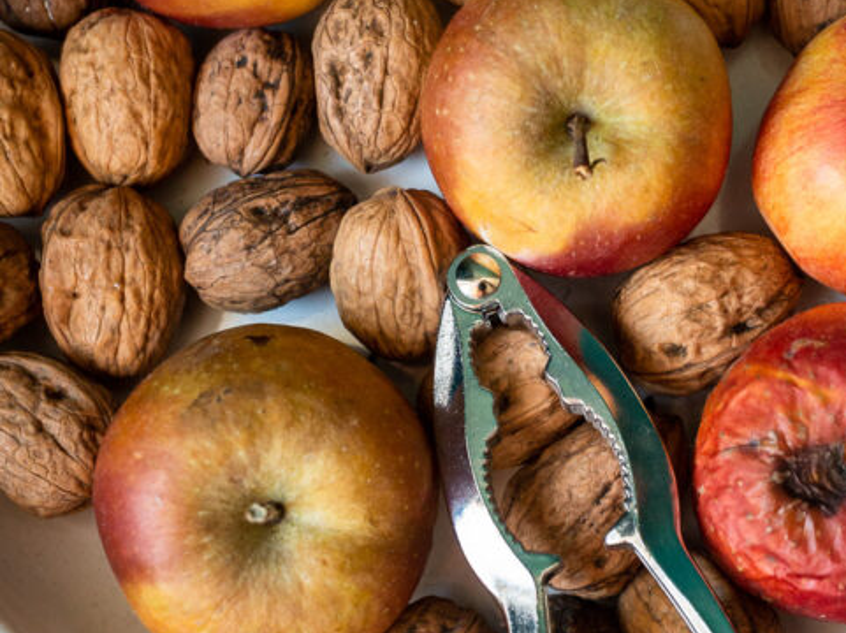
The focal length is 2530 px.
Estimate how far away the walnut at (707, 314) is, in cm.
54.7
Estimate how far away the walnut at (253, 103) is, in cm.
55.7
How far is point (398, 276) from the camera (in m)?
0.545
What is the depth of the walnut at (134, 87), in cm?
55.5
